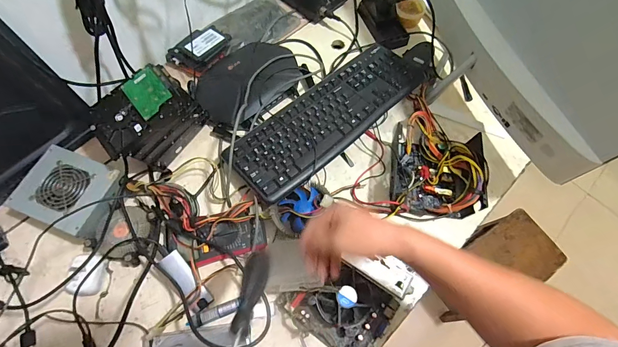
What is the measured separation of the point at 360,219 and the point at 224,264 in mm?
314

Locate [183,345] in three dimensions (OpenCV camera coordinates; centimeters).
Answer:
(-18.7, 25.7, 47.7)

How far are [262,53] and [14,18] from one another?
410 mm

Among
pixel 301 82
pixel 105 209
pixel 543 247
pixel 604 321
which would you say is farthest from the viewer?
pixel 543 247

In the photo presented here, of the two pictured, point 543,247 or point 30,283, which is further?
point 543,247

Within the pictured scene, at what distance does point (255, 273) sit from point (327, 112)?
36.2 cm

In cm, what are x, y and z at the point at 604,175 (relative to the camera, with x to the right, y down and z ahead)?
(138.6, 1.0, 150.5)

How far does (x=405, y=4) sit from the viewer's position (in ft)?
2.574

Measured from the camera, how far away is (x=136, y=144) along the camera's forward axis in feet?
1.689

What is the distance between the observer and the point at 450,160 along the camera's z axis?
60.3cm

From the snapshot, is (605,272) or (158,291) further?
(605,272)

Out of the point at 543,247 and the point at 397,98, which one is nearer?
the point at 397,98

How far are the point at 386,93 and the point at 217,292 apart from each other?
19.67 inches

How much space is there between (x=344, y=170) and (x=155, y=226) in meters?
0.362

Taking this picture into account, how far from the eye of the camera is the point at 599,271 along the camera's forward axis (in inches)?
55.50

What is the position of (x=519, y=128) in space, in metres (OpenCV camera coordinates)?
(0.377, -0.081, 0.574)

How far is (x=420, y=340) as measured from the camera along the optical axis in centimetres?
114.9

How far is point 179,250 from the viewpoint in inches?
21.51

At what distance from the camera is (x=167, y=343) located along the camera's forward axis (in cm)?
47.5

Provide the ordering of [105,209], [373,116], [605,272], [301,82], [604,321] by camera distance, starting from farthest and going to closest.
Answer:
[605,272], [301,82], [373,116], [105,209], [604,321]

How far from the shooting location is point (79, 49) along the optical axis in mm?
569

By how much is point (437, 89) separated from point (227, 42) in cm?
45.7

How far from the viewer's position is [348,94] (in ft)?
2.152
